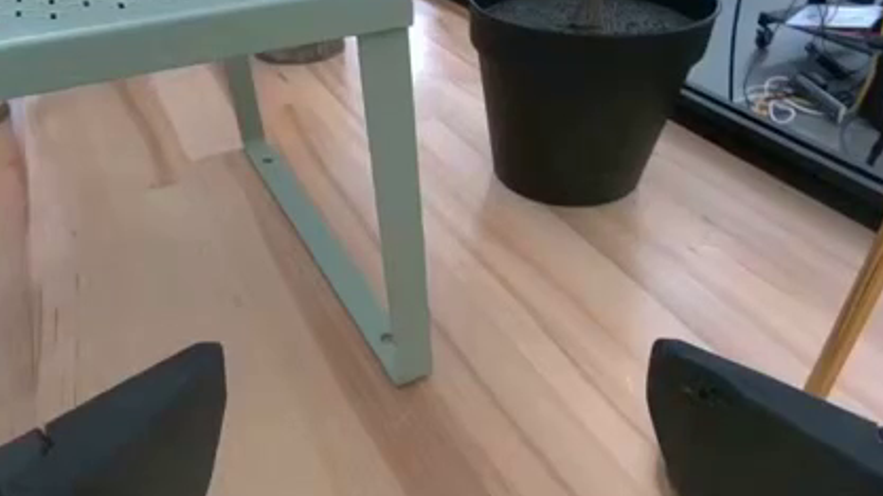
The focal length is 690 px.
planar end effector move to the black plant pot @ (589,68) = right 8.3 centimetres; up 2.6 centimetres
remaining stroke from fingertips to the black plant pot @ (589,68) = 21.5 centimetres
